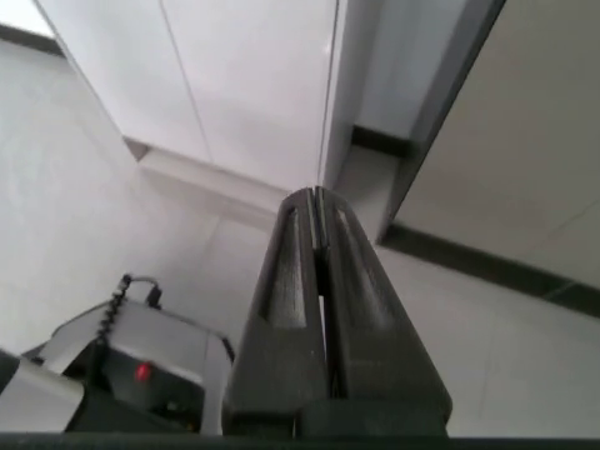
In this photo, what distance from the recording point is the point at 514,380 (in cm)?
101.5

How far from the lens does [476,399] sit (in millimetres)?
1001

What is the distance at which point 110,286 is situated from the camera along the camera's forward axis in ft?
3.527

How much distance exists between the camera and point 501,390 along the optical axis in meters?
1.009

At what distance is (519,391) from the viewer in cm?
100.9
